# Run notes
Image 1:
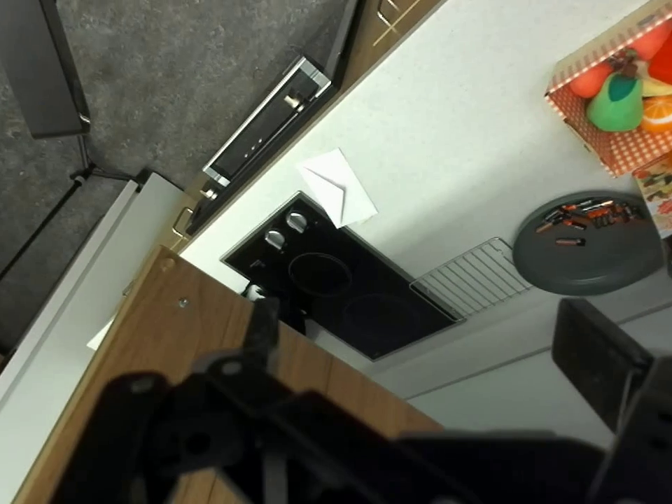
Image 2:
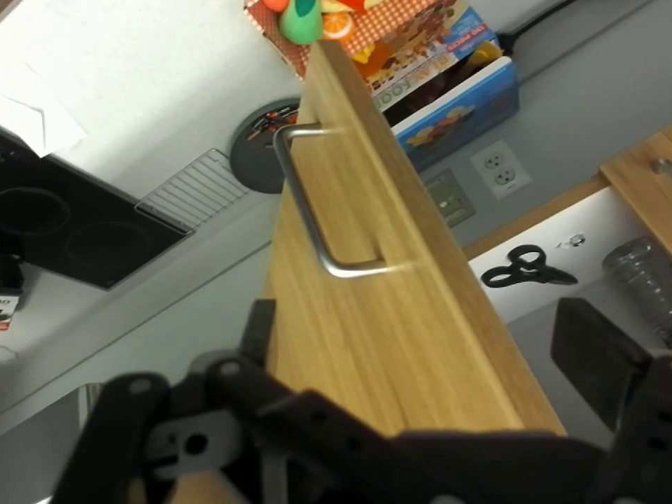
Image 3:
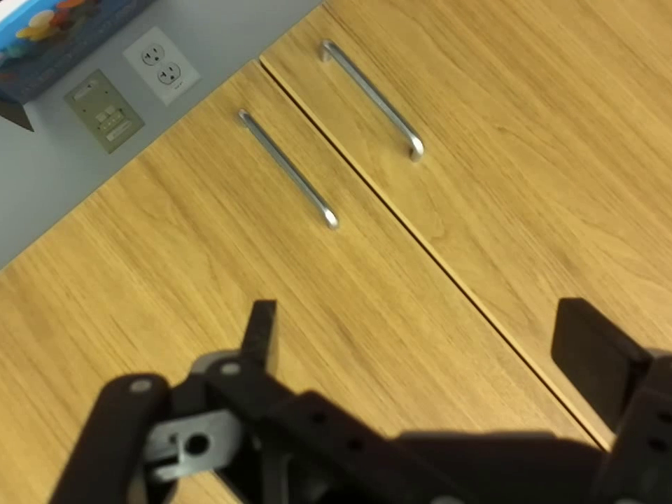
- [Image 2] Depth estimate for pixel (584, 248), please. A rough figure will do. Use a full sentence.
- From where the picture was taken, pixel (584, 248) is about 26 in away.
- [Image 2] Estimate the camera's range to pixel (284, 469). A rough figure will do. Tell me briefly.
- The photo places pixel (284, 469) at a depth of 4 in.
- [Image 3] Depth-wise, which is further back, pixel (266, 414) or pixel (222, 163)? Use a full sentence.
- Comparing pixel (266, 414) with pixel (222, 163), the object at greater depth is pixel (222, 163).
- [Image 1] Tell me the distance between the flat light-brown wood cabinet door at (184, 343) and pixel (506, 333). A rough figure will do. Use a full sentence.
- The flat light-brown wood cabinet door at (184, 343) and pixel (506, 333) sit about 37 in from each other.
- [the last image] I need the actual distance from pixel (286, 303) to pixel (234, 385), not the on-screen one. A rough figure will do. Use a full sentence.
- In the real scene, pixel (286, 303) and pixel (234, 385) are separated by 10 in, point to point.
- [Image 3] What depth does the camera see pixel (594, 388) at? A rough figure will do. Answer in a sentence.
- The distance between the camera and pixel (594, 388) comes out to 5 in.
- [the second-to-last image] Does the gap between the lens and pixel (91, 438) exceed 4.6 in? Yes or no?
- no
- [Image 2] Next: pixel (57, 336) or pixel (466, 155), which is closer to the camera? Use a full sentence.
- Measured from the camera, the closer of pixel (57, 336) and pixel (466, 155) is pixel (466, 155).
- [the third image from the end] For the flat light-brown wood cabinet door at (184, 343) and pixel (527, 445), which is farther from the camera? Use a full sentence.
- Between the flat light-brown wood cabinet door at (184, 343) and pixel (527, 445), the more distant from the lens is the flat light-brown wood cabinet door at (184, 343).
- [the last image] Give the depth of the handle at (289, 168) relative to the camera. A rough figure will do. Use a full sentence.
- The range from the camera to the handle at (289, 168) is 15 in.
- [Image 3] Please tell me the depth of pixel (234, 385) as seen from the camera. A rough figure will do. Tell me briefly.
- The scene depth at pixel (234, 385) is 4 in.
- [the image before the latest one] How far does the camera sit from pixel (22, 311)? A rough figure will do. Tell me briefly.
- The distance from the camera to pixel (22, 311) is 49 in.
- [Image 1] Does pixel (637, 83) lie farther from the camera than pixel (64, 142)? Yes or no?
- no
